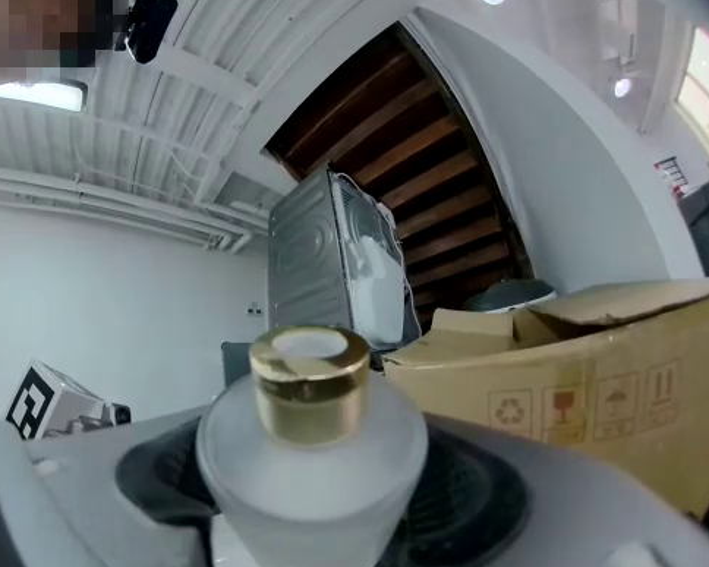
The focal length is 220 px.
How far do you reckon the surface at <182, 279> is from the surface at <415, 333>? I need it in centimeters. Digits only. 222.7
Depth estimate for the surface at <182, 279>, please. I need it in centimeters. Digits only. 185.5
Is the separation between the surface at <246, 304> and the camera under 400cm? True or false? true
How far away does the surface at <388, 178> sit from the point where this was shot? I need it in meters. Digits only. 1.684
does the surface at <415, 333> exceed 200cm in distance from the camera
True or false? false
